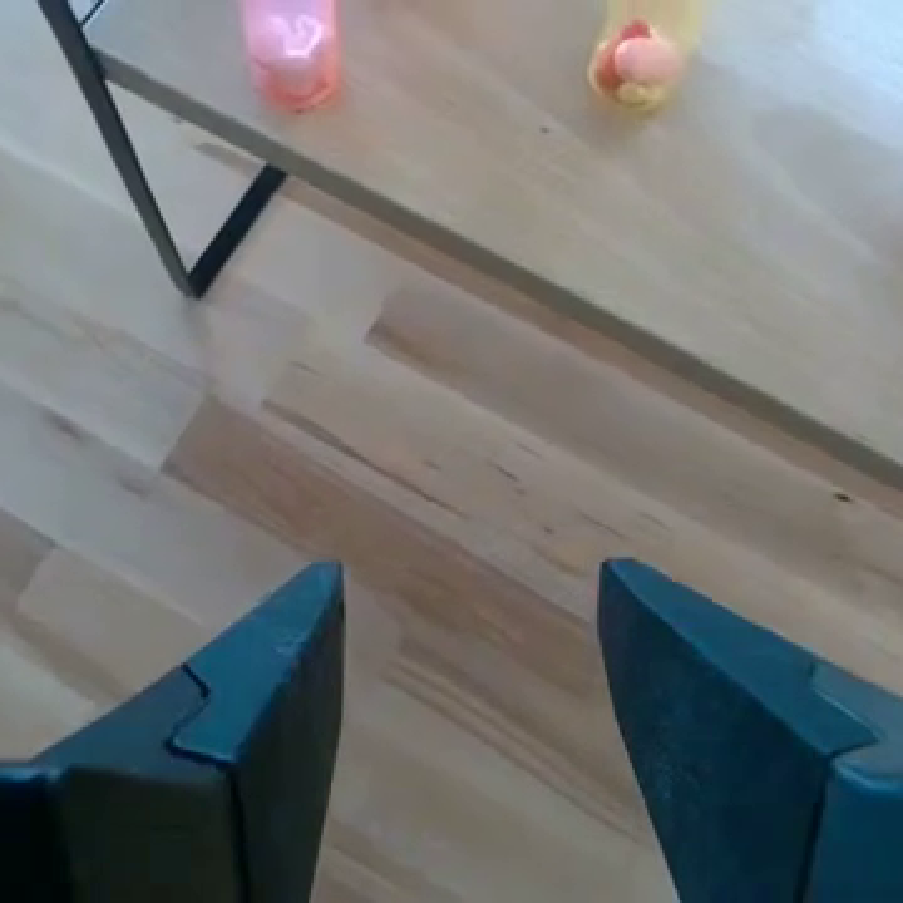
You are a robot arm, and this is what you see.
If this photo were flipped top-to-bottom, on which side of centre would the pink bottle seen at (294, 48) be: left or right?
left

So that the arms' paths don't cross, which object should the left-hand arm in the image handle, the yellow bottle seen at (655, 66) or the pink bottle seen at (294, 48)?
the pink bottle

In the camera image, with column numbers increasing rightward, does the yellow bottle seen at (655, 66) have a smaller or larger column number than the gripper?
larger

